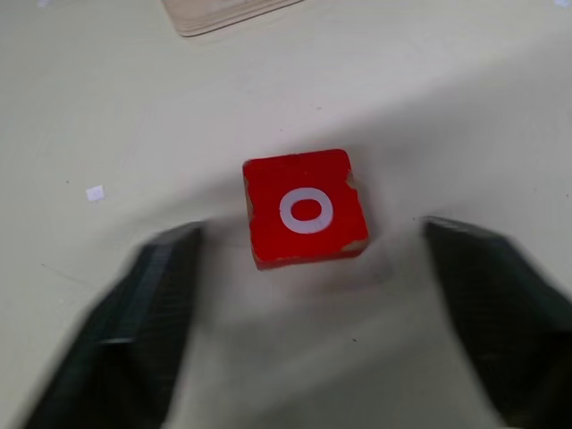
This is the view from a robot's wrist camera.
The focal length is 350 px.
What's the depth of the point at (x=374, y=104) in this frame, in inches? 4.8 inches
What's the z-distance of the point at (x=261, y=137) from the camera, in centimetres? 11.9 centimetres
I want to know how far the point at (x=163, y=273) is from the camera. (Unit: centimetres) 7.1 centimetres
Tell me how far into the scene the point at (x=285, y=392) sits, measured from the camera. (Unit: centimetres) 8.7 centimetres
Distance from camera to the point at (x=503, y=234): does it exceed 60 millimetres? Yep
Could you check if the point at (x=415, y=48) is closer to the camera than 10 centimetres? Nope
